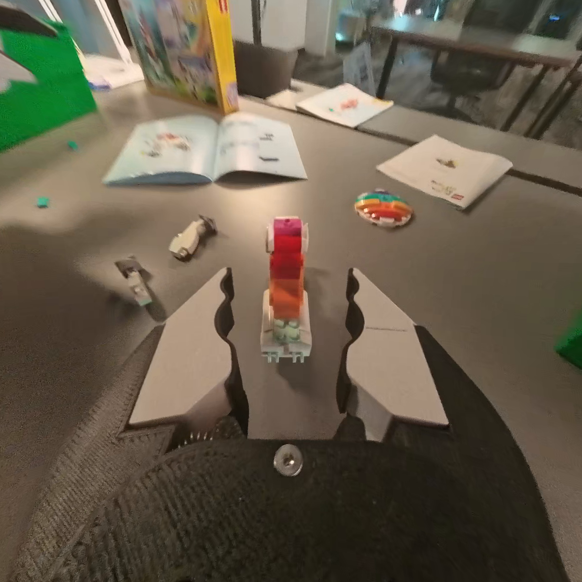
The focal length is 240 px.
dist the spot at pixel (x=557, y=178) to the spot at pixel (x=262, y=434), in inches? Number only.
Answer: 20.3
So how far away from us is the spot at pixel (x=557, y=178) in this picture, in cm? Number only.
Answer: 35.2
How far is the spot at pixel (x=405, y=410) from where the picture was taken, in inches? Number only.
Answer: 2.5
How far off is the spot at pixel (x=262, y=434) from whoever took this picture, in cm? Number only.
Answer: 14.6
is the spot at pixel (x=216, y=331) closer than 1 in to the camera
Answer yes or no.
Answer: no
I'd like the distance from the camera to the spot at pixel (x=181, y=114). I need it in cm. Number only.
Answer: 42.9
